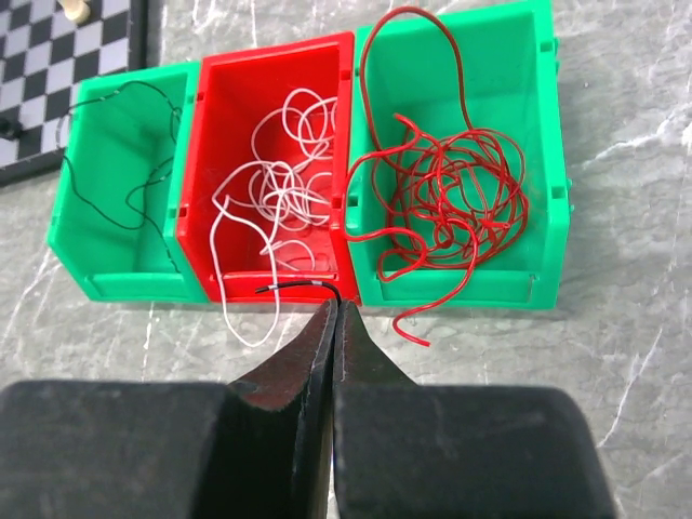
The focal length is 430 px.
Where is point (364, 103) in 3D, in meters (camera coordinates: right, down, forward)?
(0.007, -0.094, 0.257)

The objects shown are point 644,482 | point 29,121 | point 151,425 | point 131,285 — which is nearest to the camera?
point 151,425

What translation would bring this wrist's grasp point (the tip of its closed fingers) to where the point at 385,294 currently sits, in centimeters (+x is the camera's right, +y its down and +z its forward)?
(2.6, 0.6, 12.9)

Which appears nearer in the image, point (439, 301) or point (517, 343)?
point (439, 301)

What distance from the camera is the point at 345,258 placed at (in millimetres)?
267

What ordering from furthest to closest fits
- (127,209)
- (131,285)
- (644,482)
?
1. (127,209)
2. (131,285)
3. (644,482)

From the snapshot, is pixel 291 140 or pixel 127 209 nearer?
pixel 291 140

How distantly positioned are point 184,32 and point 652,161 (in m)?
0.45

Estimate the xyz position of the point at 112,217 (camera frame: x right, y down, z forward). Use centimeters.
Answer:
(-21.1, -3.5, 36.8)

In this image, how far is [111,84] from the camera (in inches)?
13.45

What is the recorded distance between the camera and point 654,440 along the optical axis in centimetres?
24.9

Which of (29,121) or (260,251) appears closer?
(260,251)

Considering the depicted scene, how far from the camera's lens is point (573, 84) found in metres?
0.31

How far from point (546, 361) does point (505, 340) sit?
0.03 meters

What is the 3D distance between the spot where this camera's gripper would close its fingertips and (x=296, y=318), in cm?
19.0

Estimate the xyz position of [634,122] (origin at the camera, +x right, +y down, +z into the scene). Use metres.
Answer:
(0.195, -0.094, 0.293)

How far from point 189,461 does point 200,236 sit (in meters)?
0.28

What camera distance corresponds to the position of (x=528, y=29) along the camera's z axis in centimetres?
25.8

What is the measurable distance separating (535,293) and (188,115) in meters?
0.27

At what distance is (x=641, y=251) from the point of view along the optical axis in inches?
10.76

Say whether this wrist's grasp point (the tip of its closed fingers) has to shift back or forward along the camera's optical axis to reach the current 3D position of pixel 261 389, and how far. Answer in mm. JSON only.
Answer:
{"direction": "back", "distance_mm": 75}

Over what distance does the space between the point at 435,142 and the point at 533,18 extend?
89 millimetres

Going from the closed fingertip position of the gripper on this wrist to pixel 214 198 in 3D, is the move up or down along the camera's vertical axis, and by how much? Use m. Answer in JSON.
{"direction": "up", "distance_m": 0.061}

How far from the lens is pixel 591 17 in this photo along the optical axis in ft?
1.04

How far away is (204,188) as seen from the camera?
0.993 feet

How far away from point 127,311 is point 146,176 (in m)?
0.13

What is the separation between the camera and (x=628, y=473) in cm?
24.9
